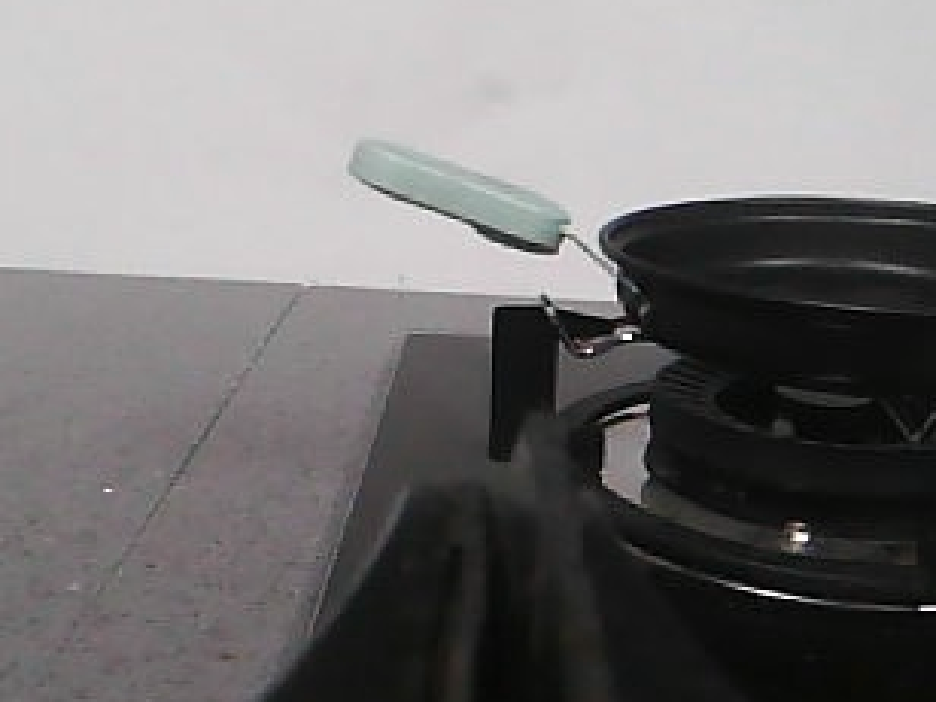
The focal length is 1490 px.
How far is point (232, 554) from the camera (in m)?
0.43
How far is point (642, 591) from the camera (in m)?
0.10
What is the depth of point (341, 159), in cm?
73.8
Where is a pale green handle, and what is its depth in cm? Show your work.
Location: (499, 208)
Edge pixels: (353, 152), (565, 236)
Size in pixels = √((565 − 353)² + (236 − 152)²) = 228 px
Physical size ≈ 6.3 cm
Distance from the camera = focal length × physical size / size in pixels = 1490 × 6.3 / 228 = 41.2 cm
